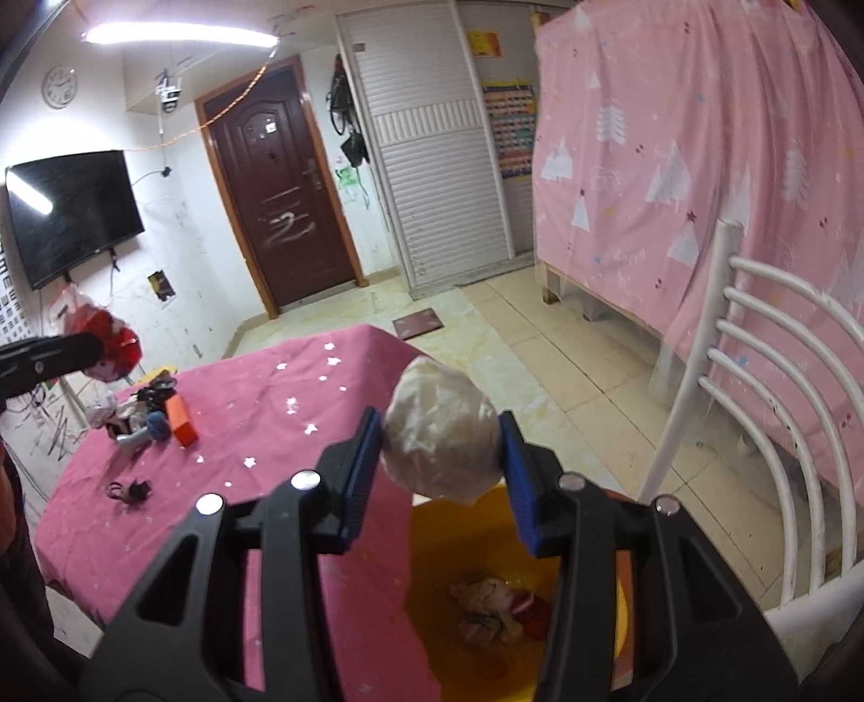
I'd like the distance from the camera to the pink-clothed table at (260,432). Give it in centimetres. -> 26.6 centimetres
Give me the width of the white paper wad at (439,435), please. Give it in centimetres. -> 4.2 centimetres
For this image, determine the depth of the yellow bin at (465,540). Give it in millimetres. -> 328 millimetres
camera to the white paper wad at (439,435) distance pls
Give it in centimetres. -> 10.3 centimetres
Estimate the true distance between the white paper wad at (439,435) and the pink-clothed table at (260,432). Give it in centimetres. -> 23.8 centimetres
